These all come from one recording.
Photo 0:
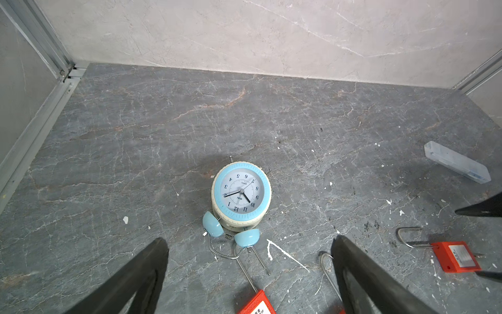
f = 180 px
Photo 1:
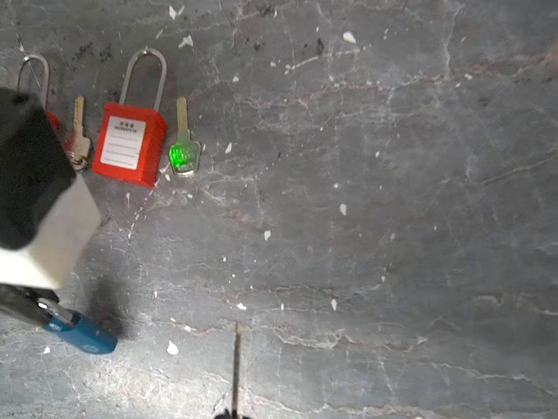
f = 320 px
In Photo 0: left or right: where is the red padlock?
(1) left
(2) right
(2) right
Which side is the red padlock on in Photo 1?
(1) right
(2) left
(2) left
